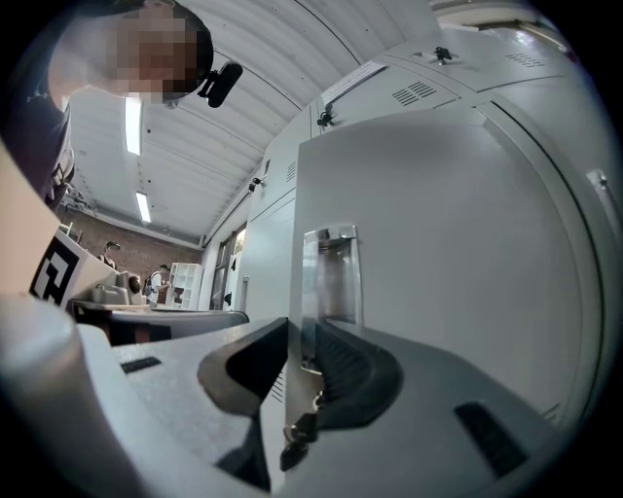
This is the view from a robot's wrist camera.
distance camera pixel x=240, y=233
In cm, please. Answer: 278.5 cm.
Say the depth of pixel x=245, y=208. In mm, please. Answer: 2234 mm.
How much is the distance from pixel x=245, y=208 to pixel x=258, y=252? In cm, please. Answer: 218.0 cm.
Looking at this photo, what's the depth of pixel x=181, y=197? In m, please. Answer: 2.166 m.
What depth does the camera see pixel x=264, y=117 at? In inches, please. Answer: 46.9 in.
